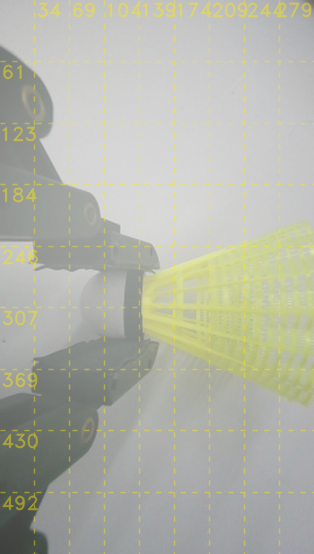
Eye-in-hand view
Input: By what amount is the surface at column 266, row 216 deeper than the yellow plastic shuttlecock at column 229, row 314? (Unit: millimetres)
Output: 89
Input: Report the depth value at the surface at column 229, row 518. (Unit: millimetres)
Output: 117
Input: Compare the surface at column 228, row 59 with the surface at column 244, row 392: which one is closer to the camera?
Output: surface at column 244, row 392
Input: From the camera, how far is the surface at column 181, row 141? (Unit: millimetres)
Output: 154
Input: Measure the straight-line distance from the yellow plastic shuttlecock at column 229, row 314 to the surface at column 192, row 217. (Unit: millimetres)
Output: 85
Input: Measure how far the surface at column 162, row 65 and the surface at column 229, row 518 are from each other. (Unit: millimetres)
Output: 230
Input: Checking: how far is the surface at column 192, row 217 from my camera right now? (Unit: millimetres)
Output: 145
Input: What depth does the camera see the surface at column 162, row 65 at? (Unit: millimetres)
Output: 164
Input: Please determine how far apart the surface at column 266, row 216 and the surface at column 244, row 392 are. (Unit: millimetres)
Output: 94
